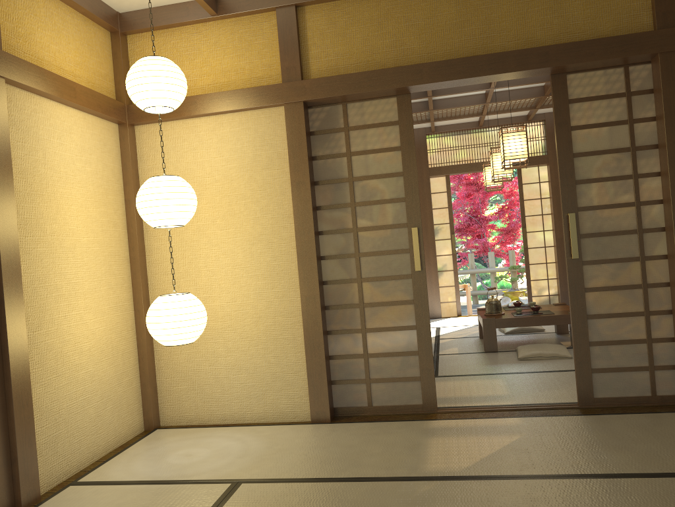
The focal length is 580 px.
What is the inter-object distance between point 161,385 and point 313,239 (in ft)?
5.19

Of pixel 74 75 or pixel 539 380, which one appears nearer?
pixel 74 75

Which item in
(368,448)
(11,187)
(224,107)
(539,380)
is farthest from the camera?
(539,380)

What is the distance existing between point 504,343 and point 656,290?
2.75 metres

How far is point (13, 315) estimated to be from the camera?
300cm

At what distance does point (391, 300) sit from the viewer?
163 inches

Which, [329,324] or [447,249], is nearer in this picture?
[329,324]

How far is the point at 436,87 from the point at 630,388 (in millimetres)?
2388

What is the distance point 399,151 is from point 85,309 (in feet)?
7.63

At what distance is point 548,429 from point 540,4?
2681 mm

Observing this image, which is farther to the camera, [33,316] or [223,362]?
[223,362]

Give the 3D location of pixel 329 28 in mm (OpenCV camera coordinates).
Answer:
(-53, -1561, 4054)

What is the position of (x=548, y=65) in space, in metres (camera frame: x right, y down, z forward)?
(1.35, -1.20, 3.73)

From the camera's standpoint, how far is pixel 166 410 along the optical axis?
4320mm

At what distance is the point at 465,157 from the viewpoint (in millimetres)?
9125

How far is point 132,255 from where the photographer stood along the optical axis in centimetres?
424

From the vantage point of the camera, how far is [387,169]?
13.6ft

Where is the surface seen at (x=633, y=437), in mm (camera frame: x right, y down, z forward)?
(1637, 1017, 3238)

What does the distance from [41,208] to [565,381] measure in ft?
12.8

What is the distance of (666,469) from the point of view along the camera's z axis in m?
2.77

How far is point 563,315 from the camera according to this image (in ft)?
19.4

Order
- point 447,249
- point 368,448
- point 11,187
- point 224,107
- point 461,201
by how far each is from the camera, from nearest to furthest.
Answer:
point 11,187 → point 368,448 → point 224,107 → point 447,249 → point 461,201

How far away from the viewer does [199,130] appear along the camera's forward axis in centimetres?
424
